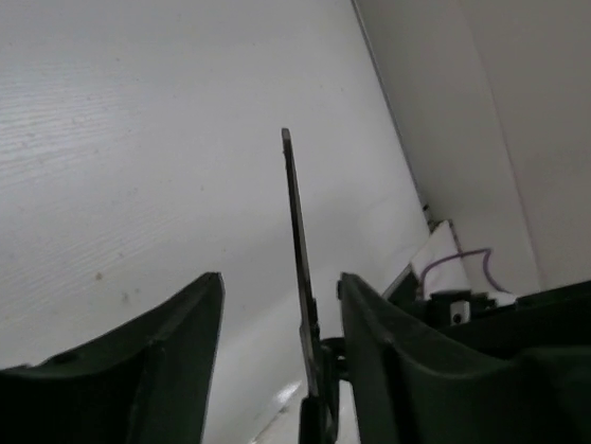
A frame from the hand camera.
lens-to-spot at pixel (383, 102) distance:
72 cm.
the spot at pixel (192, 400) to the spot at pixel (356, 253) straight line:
48 cm.
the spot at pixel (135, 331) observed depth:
9 cm.
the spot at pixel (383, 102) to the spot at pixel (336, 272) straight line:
34 cm.
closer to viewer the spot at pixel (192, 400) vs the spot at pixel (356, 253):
The spot at pixel (192, 400).
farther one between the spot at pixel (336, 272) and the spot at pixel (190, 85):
The spot at pixel (336, 272).
